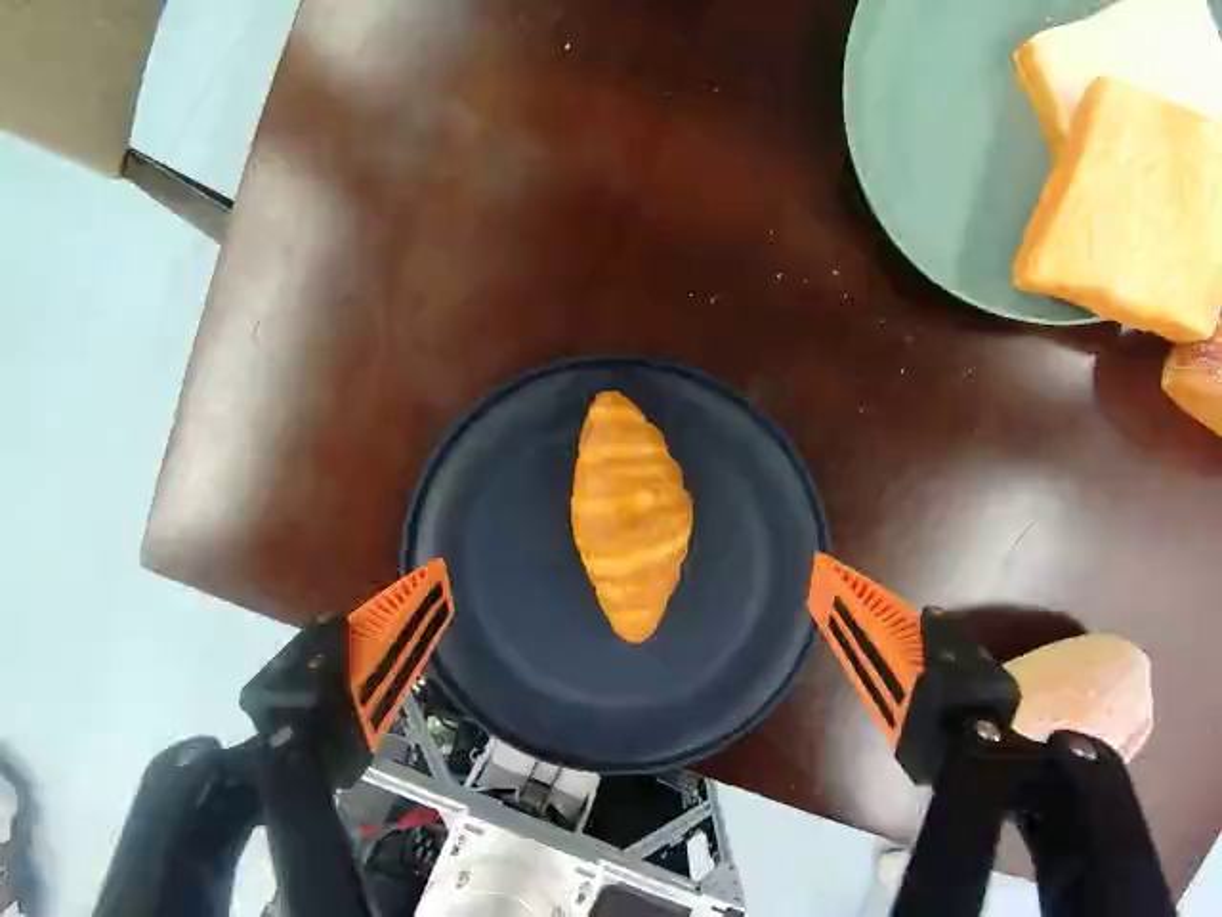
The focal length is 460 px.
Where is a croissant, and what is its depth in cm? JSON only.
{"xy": [631, 516], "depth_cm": 23.4}
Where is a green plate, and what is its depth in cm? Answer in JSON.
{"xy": [936, 172], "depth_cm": 25.9}
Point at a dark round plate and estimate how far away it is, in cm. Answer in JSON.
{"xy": [506, 660], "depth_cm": 29.1}
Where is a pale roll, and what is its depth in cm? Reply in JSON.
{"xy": [1091, 690], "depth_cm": 23.9}
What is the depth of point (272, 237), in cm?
27.2
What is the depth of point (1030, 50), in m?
0.24
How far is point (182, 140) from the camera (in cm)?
86.3
